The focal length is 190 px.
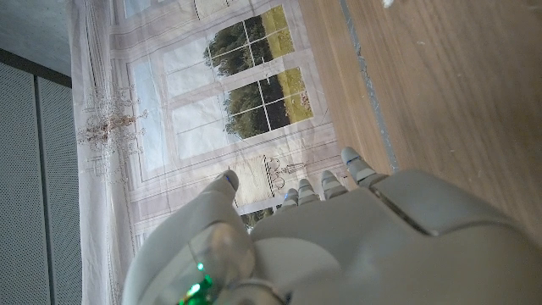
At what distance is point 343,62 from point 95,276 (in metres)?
0.860

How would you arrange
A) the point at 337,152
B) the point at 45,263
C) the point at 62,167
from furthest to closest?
the point at 62,167, the point at 45,263, the point at 337,152

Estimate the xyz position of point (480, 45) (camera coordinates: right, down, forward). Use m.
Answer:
(0.126, -0.061, 0.111)

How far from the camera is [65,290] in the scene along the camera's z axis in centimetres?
109.4

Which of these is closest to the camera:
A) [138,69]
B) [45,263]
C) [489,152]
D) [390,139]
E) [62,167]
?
[489,152]

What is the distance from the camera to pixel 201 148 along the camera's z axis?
0.565 m

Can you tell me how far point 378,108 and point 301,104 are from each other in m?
0.299

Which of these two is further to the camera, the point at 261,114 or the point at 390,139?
the point at 261,114

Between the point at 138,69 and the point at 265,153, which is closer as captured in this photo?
the point at 265,153

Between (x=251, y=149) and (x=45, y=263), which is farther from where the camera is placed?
(x=45, y=263)

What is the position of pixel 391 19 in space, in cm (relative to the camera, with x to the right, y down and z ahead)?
(12.0, -12.3, 18.2)

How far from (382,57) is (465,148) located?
0.125 metres

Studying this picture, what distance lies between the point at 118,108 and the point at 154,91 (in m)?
0.139

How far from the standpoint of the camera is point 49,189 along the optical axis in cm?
112.1

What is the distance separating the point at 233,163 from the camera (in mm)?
543

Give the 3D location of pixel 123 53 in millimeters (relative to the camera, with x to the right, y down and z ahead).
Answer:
(-506, -335, 663)

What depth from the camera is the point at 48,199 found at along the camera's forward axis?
3.636ft

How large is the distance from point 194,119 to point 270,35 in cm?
33.2

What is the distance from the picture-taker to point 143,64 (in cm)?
64.5

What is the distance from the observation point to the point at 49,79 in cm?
118.2

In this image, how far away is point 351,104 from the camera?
341mm

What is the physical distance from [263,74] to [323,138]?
248 millimetres

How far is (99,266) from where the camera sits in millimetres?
581
